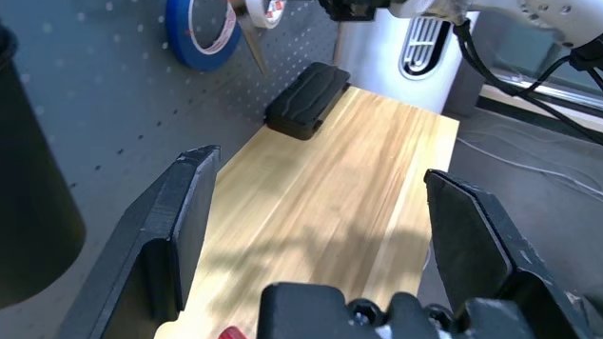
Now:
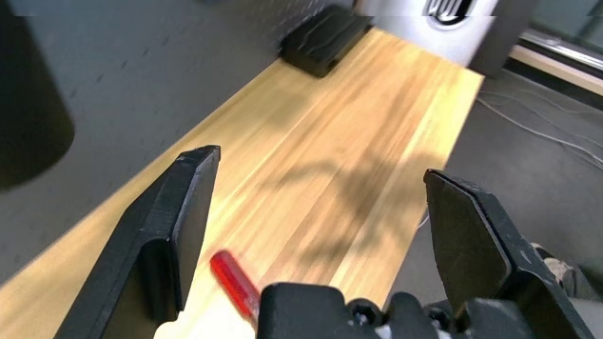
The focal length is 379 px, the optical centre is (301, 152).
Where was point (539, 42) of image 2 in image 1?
[504, 79]
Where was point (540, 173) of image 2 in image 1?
[529, 204]
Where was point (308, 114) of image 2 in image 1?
[300, 176]
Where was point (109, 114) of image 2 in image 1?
[108, 200]
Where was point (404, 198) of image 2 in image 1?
[404, 249]
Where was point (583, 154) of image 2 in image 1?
[566, 181]
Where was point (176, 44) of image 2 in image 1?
[169, 125]
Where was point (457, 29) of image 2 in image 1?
[429, 78]
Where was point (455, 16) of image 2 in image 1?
[427, 64]
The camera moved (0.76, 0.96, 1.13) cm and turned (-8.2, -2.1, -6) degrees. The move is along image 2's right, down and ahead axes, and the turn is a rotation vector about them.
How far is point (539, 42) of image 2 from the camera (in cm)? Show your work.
Match in image 1: (504, 79)
Lens distortion: small
With the camera's turn undone = (504, 79) rotated by (8.2, 2.1, 6) degrees = (540, 43)
Parallax in x = 540 − 539 = 1 px, too small to triangulate
Depth by eye ≈ 178.8 cm
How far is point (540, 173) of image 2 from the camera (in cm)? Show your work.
Match in image 1: (529, 204)
Lens distortion: small
With the camera's turn undone = (529, 204) rotated by (8.2, 2.1, 6) degrees = (541, 174)
Parallax in x = 541 − 540 = 1 px, too small to triangulate
Depth by eye ≈ 129.9 cm
